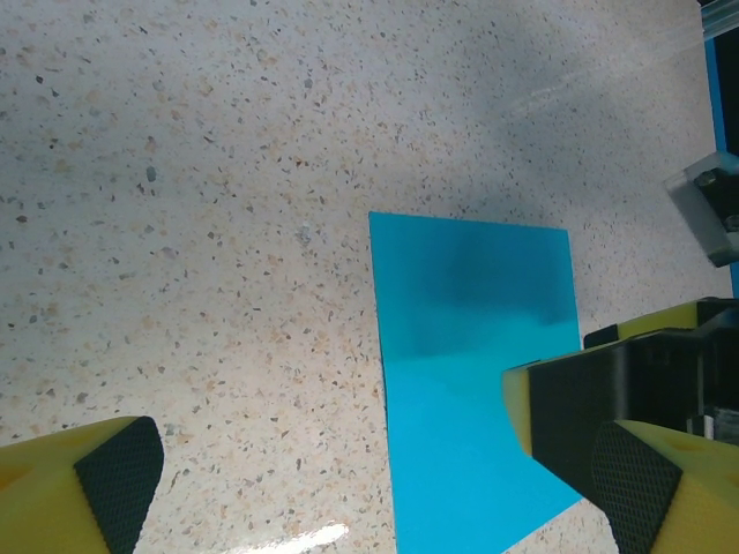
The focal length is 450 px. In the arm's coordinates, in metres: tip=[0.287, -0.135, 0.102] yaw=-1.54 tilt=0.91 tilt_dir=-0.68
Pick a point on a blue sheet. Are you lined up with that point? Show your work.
Blue sheet: pixel (476, 297)
Spot straight below the gripper: (215, 402)
Offset right in the picture ≈ 0.150 m
Offset up in the picture ≈ 0.050 m
Picture right, in the arm's axes = (cos(yaw), sin(yaw)) = (cos(-1.54), sin(-1.54)) = (0.031, -1.000)
Picture up, in the arm's axes = (-sin(yaw), cos(yaw)) = (1.000, 0.031)
Move = offset right * picture right + offset up * picture up = 0.150 * (0.031, -1.000) + 0.050 * (1.000, 0.031) = (0.055, -0.148) m
New position = tip + move = (0.287, -0.135) + (0.055, -0.148) = (0.342, -0.283) m
Distance to move = sqrt(0.055^2 + (-0.148)^2) = 0.158 m
Lined up (within 0.02 m)? 0.158 >= 0.02, so no
